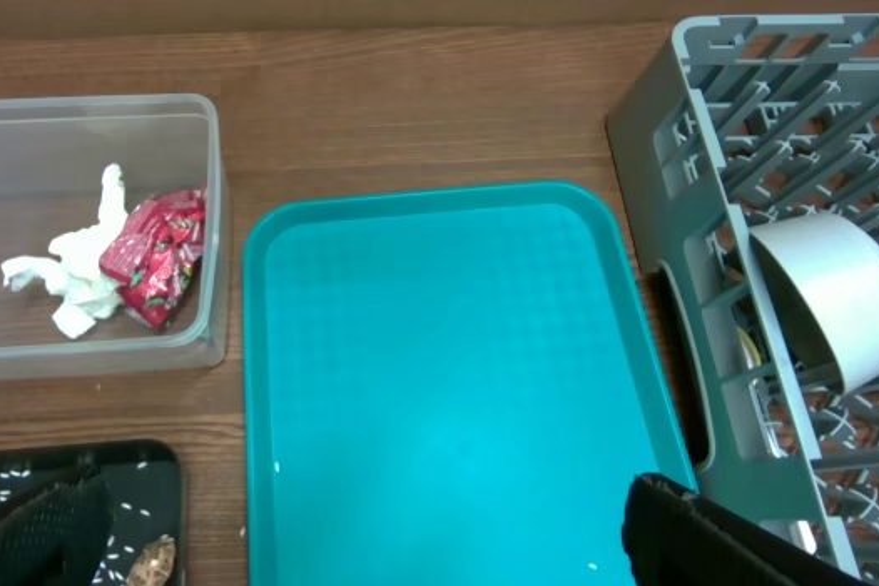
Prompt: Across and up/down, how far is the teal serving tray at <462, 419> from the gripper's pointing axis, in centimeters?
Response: Right 6.8 cm / down 17.9 cm

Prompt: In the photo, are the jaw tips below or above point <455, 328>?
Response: Below

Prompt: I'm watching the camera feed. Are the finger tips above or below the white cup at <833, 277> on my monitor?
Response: Below

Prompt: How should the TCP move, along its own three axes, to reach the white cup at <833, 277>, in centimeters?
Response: Right 26.0 cm / down 4.8 cm / forward 20.6 cm

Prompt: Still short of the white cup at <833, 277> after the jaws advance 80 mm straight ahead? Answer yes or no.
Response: Yes

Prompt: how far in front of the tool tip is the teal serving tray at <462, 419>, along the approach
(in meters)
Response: 0.246 m

